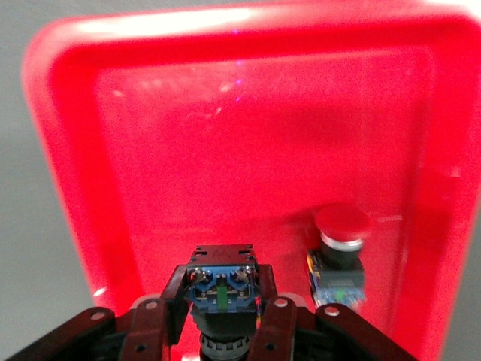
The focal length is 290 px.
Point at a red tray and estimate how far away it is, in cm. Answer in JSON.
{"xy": [196, 127], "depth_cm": 19.7}
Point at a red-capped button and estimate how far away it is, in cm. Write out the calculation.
Pixel: (343, 222)
Opposite edges: (316, 222), (370, 222)
Span in the image = 370 − 316 = 54 px
Real span ≈ 3.7 cm
Distance from the camera = focal length × real span ÷ span in the image = 290 × 3.7 ÷ 54 = 19.9 cm
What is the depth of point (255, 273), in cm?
14.4
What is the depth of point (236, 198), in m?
0.215
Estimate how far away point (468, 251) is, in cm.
23.2
